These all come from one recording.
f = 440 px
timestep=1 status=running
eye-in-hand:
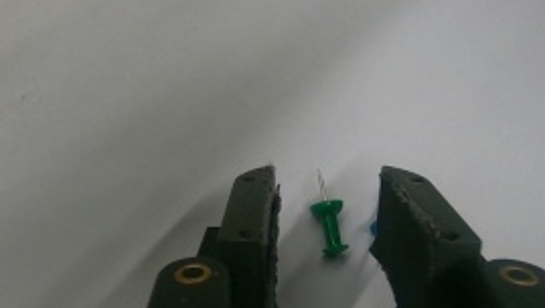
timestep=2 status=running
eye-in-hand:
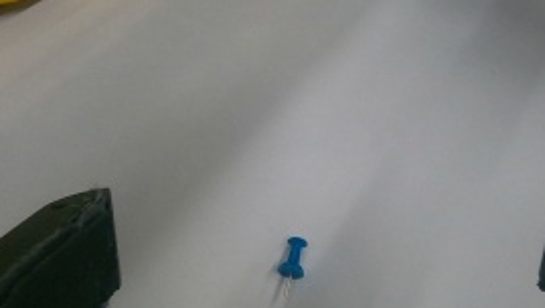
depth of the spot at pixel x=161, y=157 17.2 cm
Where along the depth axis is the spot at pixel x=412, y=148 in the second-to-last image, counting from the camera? 13.3 cm
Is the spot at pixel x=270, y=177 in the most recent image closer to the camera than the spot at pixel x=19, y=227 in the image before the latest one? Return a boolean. false
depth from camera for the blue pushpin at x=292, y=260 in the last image 15.1 cm
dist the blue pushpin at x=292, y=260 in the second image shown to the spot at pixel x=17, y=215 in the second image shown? 9.5 cm
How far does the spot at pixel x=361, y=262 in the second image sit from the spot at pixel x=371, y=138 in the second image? 5.7 cm
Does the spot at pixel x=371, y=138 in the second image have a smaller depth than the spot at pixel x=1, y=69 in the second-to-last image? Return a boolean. false
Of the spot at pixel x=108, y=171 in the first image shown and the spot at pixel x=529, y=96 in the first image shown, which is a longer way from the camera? the spot at pixel x=529, y=96 in the first image shown
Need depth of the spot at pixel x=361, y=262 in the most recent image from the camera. 15.9 cm
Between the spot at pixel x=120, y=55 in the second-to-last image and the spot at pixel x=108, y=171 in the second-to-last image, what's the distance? 3.9 cm
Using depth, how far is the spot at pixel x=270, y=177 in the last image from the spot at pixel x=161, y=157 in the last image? 4.3 cm
